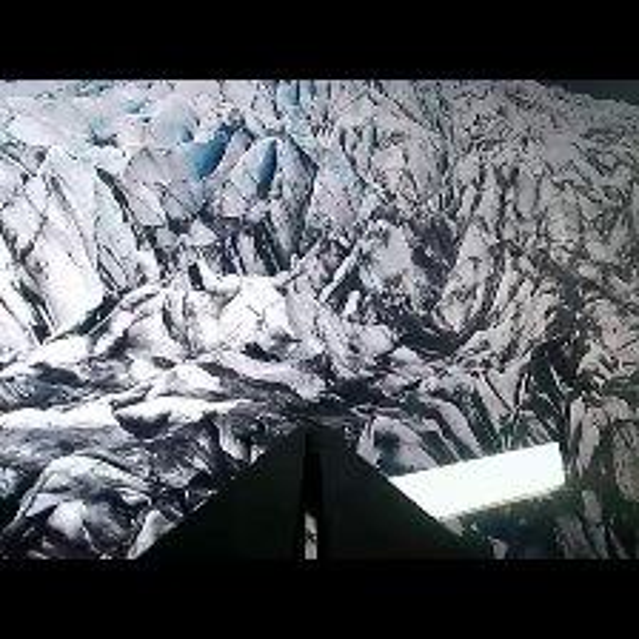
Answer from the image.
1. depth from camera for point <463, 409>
59.1 cm
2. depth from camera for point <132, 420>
45.0 cm
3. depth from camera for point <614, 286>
71.7 cm
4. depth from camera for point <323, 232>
55.4 cm
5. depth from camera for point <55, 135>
46.0 cm
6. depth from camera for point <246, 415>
49.1 cm
